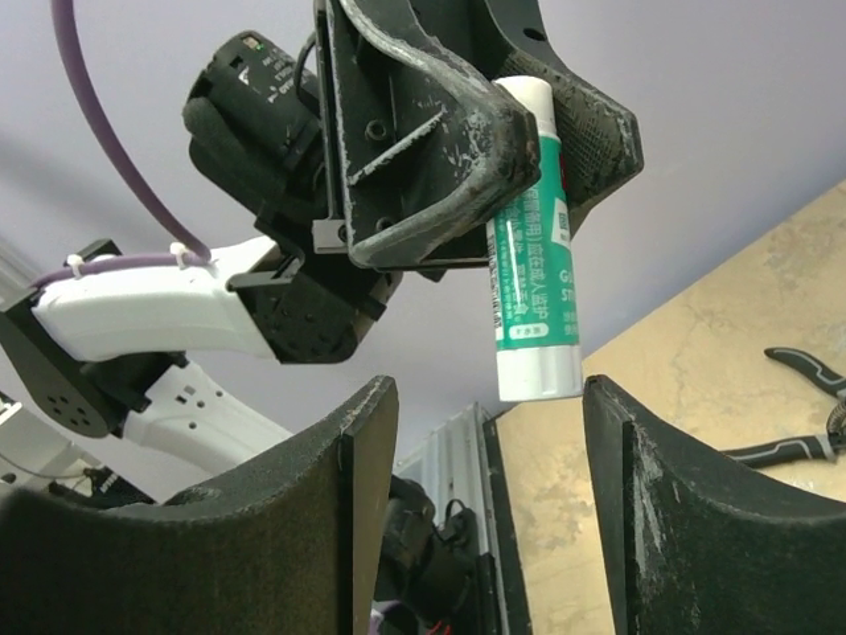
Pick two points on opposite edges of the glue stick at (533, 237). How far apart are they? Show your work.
Actual span ≈ 1.8 cm
Opposite edges: (489, 241), (570, 234)
Span in the image = √((570 - 489)² + (241 - 234)²) = 81 px
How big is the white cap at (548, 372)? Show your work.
Actual span ≈ 1.8 cm
Opposite edges: (499, 377), (582, 370)
Span in the image = √((582 - 499)² + (377 - 370)²) = 83 px
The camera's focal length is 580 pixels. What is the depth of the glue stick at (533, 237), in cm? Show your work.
Depth = focal length × actual span / span in the image = 580 × 1.8 / 81 = 12.9 cm
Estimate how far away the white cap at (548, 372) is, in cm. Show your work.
Depth = focal length × actual span / span in the image = 580 × 1.8 / 83 = 12.6 cm
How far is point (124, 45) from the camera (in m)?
0.58
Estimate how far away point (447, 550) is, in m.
0.56
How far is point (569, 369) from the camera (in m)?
0.13
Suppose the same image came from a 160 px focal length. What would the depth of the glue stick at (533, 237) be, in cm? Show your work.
Depth = focal length × actual span / span in the image = 160 × 1.8 / 81 = 3.6 cm
